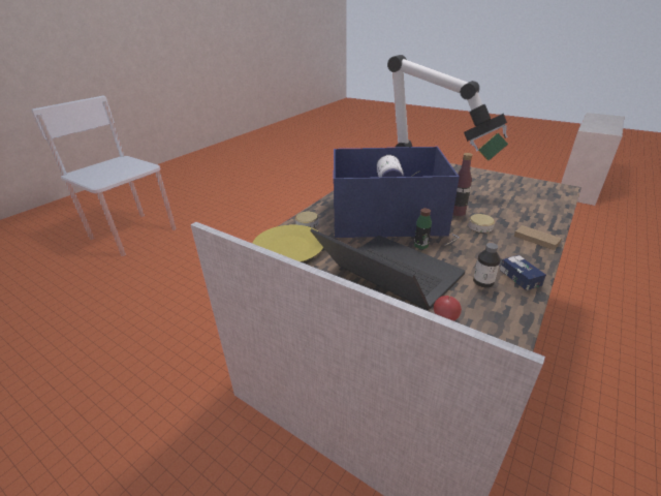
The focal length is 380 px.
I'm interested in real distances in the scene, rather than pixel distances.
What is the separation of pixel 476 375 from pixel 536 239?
27.88 inches

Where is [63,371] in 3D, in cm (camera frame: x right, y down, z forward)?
(-115.1, 53.2, 162.9)

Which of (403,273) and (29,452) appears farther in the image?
(29,452)

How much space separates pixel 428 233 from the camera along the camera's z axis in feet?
4.01

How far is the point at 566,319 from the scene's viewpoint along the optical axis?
181.3 cm

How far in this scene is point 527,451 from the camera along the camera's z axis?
4.241ft

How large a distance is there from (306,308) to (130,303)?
144.7 cm

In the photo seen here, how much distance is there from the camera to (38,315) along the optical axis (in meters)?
1.93

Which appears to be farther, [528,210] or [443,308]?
[528,210]

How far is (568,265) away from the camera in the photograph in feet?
7.16

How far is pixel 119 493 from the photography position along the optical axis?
1.21 metres

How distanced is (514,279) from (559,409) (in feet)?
2.28

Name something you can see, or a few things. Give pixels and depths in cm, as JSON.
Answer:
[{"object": "bottle", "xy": [463, 186], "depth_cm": 137.1}, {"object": "can", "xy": [481, 223], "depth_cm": 131.3}, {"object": "sponge", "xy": [493, 147], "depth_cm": 143.9}, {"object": "laptop", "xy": [391, 277], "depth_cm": 93.9}]

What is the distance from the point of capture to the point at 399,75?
150.2cm

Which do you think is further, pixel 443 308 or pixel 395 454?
pixel 395 454

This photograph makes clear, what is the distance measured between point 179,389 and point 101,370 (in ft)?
1.26

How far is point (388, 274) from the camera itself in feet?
3.06

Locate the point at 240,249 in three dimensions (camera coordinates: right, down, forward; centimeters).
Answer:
(-23.9, 0.4, 100.0)
